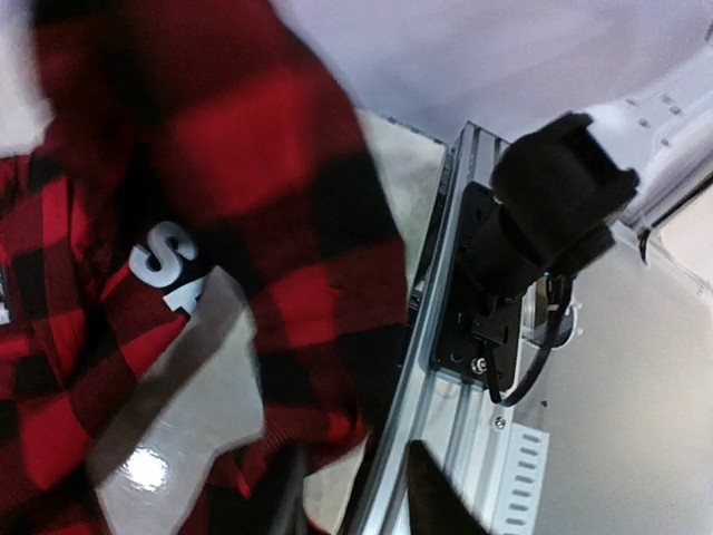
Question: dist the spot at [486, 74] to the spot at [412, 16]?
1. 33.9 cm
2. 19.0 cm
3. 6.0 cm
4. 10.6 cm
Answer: 4

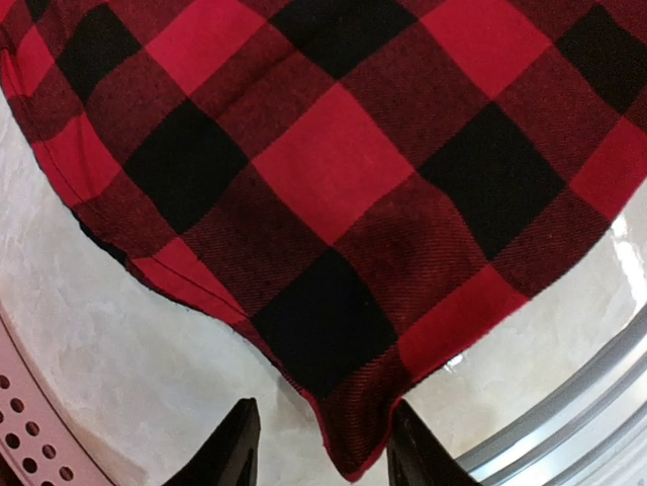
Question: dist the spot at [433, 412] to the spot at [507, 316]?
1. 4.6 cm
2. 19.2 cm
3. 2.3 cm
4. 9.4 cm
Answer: 1

